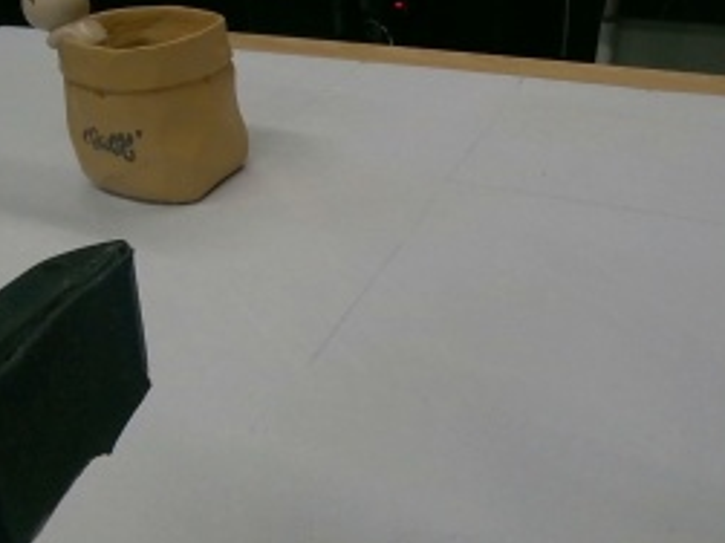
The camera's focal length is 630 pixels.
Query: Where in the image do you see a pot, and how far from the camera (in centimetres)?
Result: (151, 105), 27.5 cm
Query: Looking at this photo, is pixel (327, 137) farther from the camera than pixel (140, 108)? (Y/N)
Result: Y
